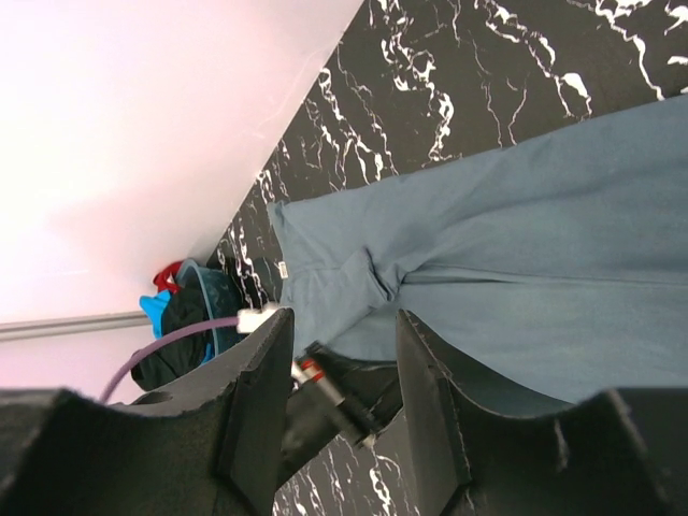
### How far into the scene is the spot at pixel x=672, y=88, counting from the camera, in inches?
10.9in

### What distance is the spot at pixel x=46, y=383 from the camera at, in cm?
86.3cm

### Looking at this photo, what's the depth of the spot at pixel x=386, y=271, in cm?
47.1cm

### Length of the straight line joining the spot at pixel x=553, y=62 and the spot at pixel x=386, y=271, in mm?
250mm

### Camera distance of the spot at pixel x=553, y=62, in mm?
336mm

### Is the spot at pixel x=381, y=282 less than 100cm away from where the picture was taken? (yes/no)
Yes

